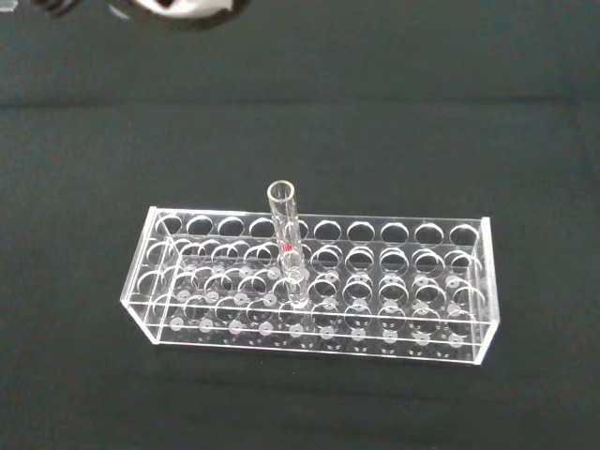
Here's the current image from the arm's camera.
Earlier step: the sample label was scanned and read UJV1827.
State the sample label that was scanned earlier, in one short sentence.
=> The scanned sample label was UJV1827.
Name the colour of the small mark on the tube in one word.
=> Red
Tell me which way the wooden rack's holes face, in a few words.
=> The rack is clear plastic, not wooden; its holes face up.
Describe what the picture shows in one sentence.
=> A clear plastic rack with rows of round holes stands on a dark surface, holding a single clear glass tube.
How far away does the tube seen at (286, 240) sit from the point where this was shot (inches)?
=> 14.5 inches
